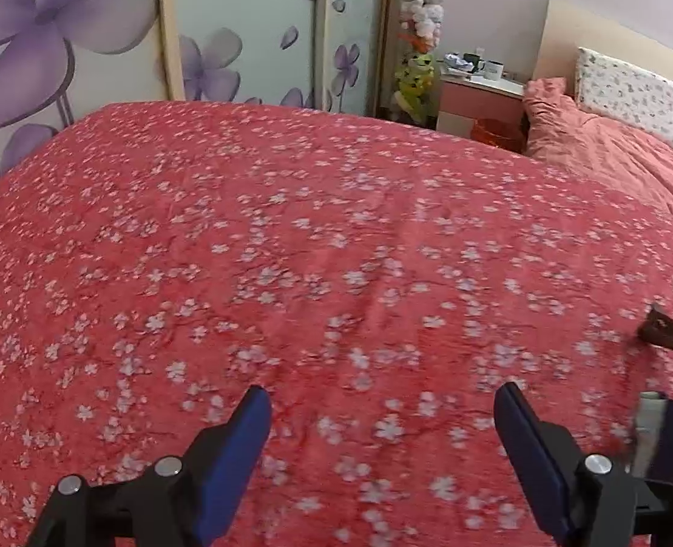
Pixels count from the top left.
The point at (281, 173) — depth? A rough figure will do. Use a full sentence. Answer: The point at (281, 173) is at a depth of 0.30 m.
The pink nightstand seen at (480, 102) — depth? A rough figure will do. Use a full sentence. Answer: The pink nightstand seen at (480, 102) is at a depth of 1.60 m.
The point at (137, 65) — depth? A rough figure will do. Use a full sentence. Answer: The point at (137, 65) is at a depth of 0.58 m.
The point at (576, 207) — depth? A rough figure will do. Use a full sentence. Answer: The point at (576, 207) is at a depth of 0.29 m.
The point at (643, 161) — depth? A rough figure will do. Use a full sentence. Answer: The point at (643, 161) is at a depth of 1.05 m.
